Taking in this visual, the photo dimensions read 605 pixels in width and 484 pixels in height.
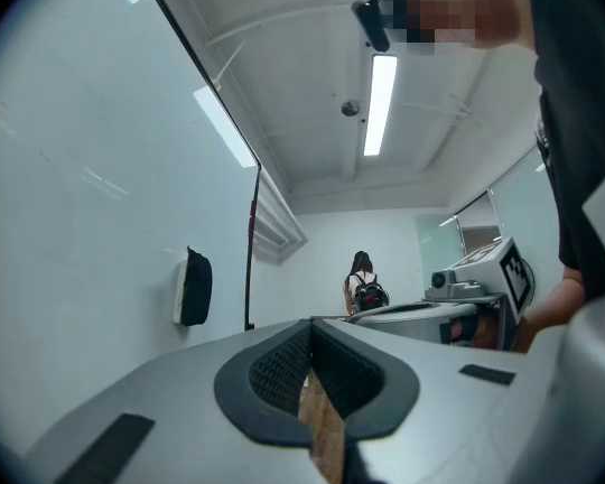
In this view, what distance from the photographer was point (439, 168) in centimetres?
259.2

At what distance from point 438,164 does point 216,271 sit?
3969mm

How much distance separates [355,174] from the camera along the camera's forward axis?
318.3 cm

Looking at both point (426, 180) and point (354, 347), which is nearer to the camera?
point (354, 347)

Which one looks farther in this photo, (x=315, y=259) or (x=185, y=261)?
(x=315, y=259)

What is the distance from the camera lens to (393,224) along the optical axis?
2.697 m

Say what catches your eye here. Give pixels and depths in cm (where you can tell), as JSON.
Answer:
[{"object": "backpack", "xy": [363, 287]}, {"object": "eraser", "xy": [193, 287], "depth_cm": 26.6}]

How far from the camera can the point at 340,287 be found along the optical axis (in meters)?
2.633

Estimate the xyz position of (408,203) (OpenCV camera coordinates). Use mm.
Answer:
(1936, -719, 2736)

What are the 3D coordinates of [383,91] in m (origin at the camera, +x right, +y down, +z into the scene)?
(0.744, -1.433, 1.175)

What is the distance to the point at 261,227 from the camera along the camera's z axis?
91.06 inches

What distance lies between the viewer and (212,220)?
1.241 feet

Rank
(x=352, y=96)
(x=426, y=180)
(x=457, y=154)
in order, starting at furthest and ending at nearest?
(x=426, y=180)
(x=457, y=154)
(x=352, y=96)

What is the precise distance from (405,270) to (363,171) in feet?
6.765

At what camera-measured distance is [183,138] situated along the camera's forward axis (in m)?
0.271

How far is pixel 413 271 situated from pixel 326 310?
156.0 cm

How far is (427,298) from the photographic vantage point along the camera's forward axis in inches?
6.40

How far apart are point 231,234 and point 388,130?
2.860 metres
